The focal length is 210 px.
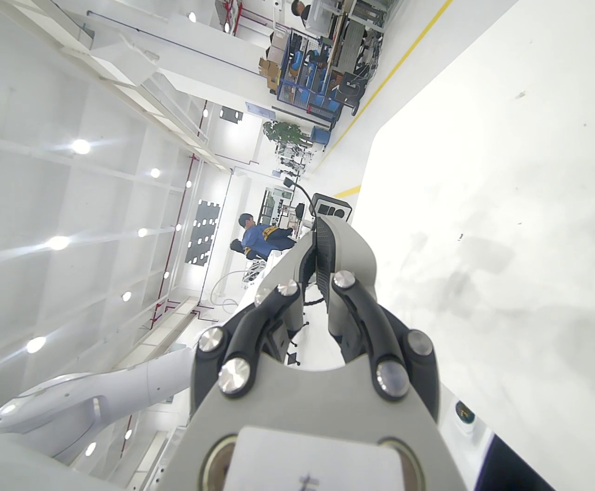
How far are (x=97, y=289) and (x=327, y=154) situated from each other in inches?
223.76

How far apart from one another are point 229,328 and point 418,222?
42.6 cm

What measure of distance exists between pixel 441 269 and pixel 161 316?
25.022ft

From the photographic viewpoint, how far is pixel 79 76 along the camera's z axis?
328.4 centimetres

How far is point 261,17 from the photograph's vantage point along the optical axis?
5447 mm

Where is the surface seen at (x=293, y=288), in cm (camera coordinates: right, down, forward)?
(-0.9, 2.4, 8.5)

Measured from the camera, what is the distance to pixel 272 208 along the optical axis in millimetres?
6526

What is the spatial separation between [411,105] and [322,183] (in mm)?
4276

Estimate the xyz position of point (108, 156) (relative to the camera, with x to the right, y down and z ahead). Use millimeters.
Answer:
(-3971, -1400, 3973)

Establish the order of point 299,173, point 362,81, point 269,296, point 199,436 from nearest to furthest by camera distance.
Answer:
point 199,436 < point 269,296 < point 362,81 < point 299,173

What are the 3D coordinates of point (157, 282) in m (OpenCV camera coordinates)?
(-4.504, 1.521, 5.897)

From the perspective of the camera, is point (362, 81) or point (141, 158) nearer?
point (362, 81)

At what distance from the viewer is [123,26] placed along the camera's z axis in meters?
3.64

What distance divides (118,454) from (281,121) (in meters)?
8.15

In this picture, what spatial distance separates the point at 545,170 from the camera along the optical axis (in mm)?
236

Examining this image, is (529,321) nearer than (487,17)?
Yes

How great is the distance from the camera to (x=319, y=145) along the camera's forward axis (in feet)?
17.99

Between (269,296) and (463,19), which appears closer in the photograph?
(269,296)

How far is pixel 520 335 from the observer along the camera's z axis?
0.22 m

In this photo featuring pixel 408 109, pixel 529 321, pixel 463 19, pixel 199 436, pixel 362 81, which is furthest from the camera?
pixel 362 81

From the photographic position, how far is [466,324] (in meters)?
0.28

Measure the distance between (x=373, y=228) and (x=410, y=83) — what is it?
7.145ft

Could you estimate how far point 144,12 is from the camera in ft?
12.06
